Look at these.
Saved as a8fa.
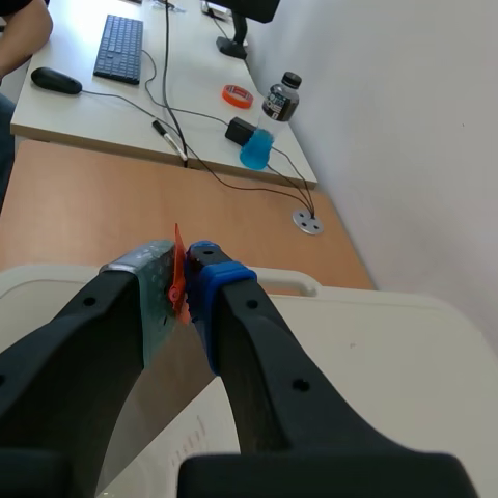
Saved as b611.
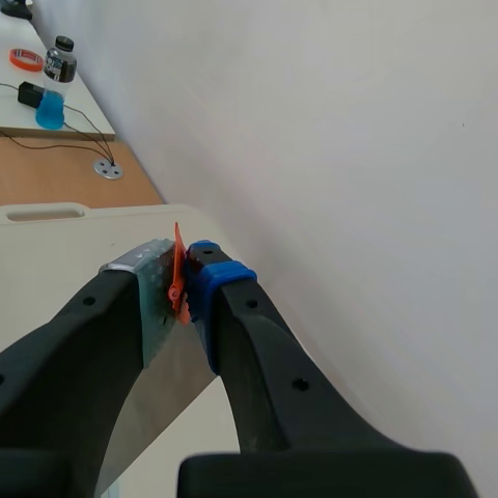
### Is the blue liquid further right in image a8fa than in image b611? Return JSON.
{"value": "yes"}

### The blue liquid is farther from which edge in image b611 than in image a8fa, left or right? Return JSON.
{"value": "right"}

